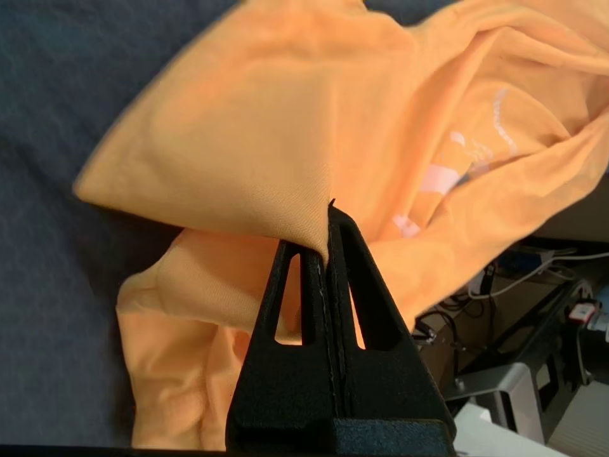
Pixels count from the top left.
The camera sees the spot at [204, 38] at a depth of 15.8 cm.
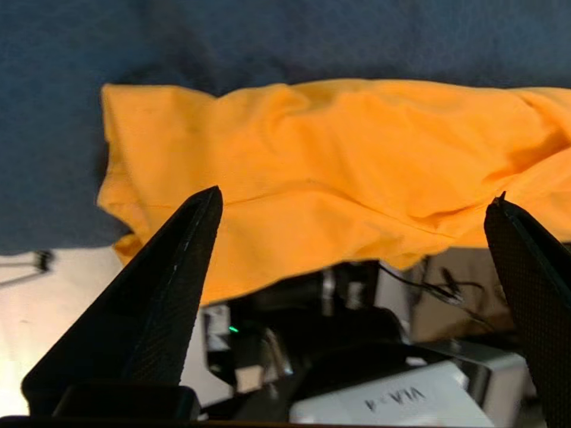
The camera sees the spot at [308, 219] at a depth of 21.4 cm.
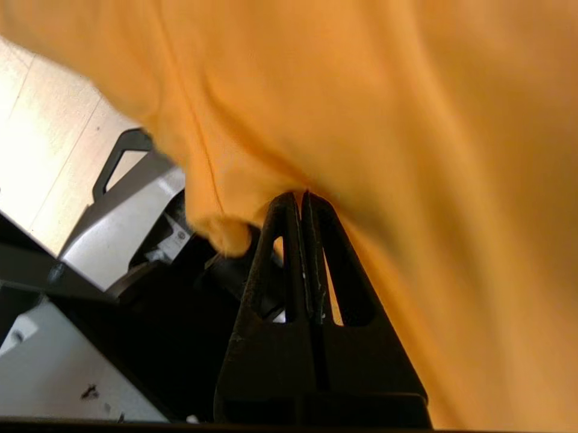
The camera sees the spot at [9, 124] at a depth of 106.2 cm.
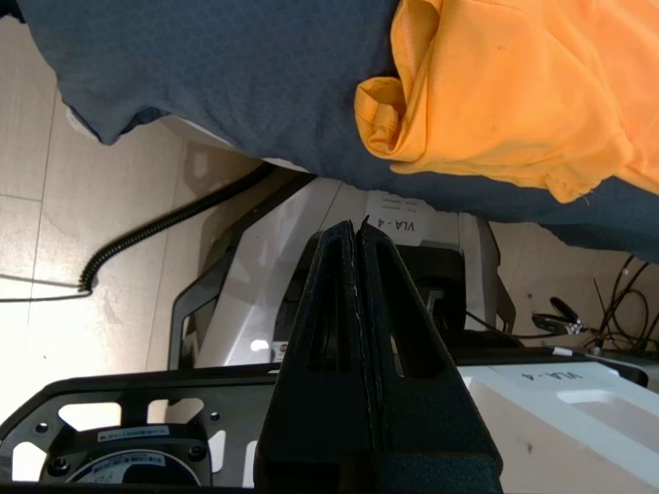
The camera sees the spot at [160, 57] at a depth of 27.9 cm.
